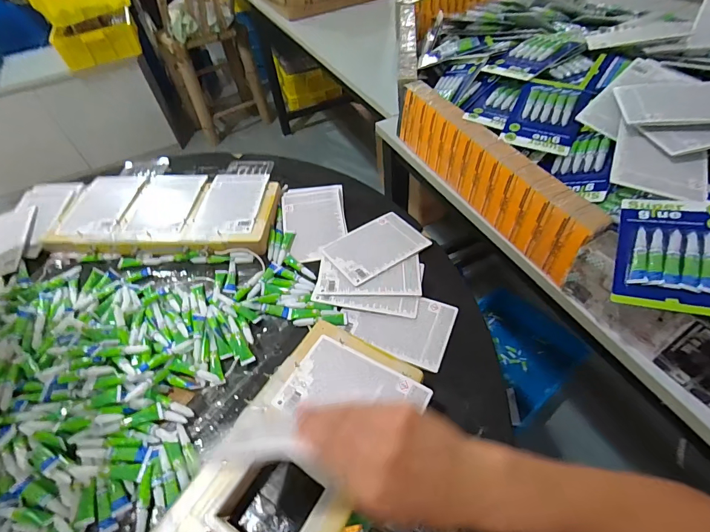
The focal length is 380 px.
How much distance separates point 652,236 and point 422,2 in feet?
3.617

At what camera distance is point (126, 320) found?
22.53 inches

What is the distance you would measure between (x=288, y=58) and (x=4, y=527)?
8.095ft

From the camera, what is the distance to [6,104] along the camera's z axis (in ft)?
6.321

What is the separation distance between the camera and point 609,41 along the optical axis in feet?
2.462

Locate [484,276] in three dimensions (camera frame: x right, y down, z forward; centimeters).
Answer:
(49.7, 4.1, 146.1)

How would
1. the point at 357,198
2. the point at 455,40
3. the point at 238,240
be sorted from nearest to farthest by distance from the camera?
the point at 238,240
the point at 357,198
the point at 455,40

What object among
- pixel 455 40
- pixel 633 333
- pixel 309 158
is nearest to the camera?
pixel 633 333

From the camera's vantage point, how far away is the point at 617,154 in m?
0.551

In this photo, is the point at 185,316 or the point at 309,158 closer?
the point at 185,316

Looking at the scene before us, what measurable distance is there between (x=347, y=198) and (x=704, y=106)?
1.863ft

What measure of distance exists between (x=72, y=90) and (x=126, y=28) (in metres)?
0.452

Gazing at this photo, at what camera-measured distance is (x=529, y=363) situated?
4.352ft

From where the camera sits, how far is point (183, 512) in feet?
1.316

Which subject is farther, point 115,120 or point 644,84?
point 115,120

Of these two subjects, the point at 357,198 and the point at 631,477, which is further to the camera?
the point at 357,198

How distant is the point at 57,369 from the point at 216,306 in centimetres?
22.2

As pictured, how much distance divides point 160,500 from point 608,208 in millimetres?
705

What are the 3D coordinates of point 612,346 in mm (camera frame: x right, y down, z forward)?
(357, 112, 526)

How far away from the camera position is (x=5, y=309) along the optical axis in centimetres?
61.9

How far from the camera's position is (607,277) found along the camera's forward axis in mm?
491

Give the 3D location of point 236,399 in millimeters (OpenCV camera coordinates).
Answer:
(-164, 184, 525)

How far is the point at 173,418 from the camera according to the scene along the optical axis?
0.497 metres
